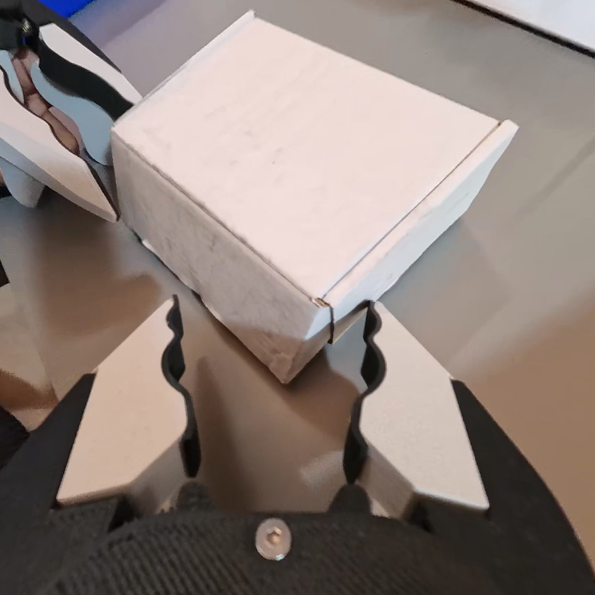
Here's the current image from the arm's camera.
Along the viewing direction, how far away is the grey tabletop located at [504, 315]?
[A] 15.7 centimeters
[B] 29.9 centimeters
A
What distance is the white mat located at [544, 9] from the camera at?
[A] 12.5 centimeters
[B] 6.5 centimeters
[C] 23.9 centimeters
[D] 45.7 centimeters
C
how far away is point [211, 288] from the camera in this shot
[A] 7.6 centimeters
[B] 15.4 centimeters
[C] 3.8 centimeters
[D] 1.9 centimeters
B
distance the grey tabletop located at [504, 315] and point [204, 93]
[A] 10.4 centimeters
[B] 18.3 centimeters
[C] 5.9 centimeters
[D] 32.2 centimeters
B
Is point [140, 381] out past 5 centimeters from the camera?
[A] Yes
[B] No
A
Along the viewing direction, how far away is point [589, 413]?
[A] 27.1 centimeters
[B] 13.6 centimeters
B
Tell me the distance between the camera and point [559, 168].
[A] 86.9 centimeters
[B] 186.2 centimeters
[C] 18.9 centimeters
[D] 40.6 centimeters
C
Give the depth of point [271, 485] relative to the camera.
[A] 8.1 centimeters
[B] 13.2 centimeters
B
